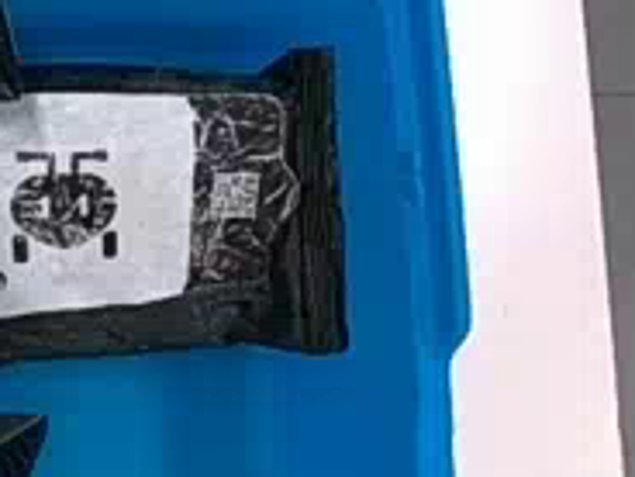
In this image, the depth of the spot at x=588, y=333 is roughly 0.369 meters.
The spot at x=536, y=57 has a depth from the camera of 0.349 meters.
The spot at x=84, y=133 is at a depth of 0.184 meters.
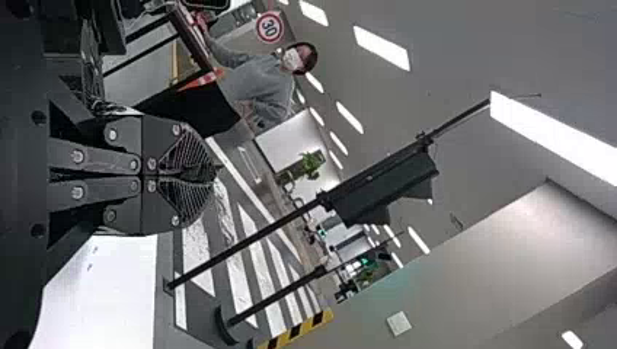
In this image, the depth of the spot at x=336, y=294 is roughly 7.821 meters.
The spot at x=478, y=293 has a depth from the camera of 2.016 meters.
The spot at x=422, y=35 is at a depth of 3.053 meters.
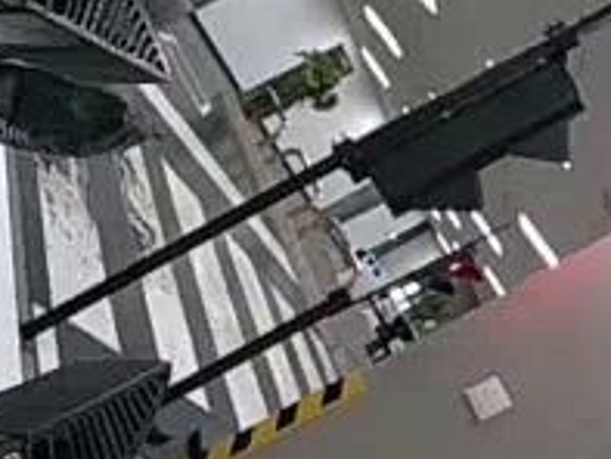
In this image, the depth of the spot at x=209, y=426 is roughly 3.259 meters.
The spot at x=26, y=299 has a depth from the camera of 2.335 meters.
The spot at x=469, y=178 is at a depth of 2.136 meters.
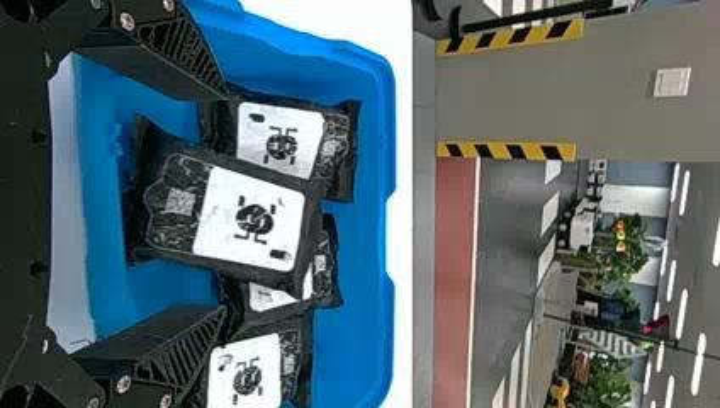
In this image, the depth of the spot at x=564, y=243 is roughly 8.432 meters.
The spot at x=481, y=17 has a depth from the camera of 2.938 meters.
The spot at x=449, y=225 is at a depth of 2.769 meters.
